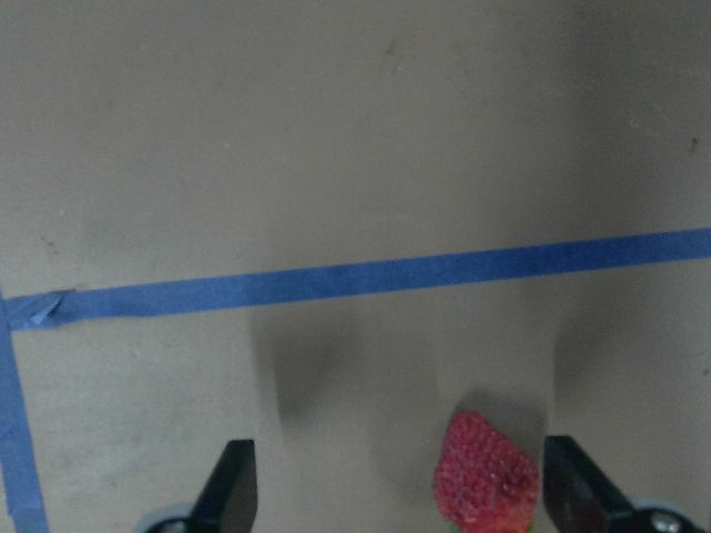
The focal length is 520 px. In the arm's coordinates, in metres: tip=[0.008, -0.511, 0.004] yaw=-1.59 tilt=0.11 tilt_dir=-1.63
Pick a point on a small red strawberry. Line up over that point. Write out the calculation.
Small red strawberry: at (484, 476)
Going straight down, the gripper lands at: (390, 439)
Offset right in the image ≈ 0.023 m
Offset up in the image ≈ -0.003 m
Image right, in the arm's axes = (cos(yaw), sin(yaw)) = (cos(-1.59), sin(-1.59)) = (-0.019, -1.000)
Image up, in the arm's axes = (-sin(yaw), cos(yaw)) = (1.000, -0.019)
Move = offset right × image right + offset up × image up = 0.023 × (-0.019, -1.000) + (-0.003) × (1.000, -0.019) = (-0.003, -0.023) m
Goal = tip + move = (0.008, -0.511) + (-0.003, -0.023) = (0.005, -0.534) m
Distance to move = √((-0.003)² + (-0.023)²) = 0.023 m
Lined up already (within 0.02 m)? 0.023 ≥ 0.02, so no
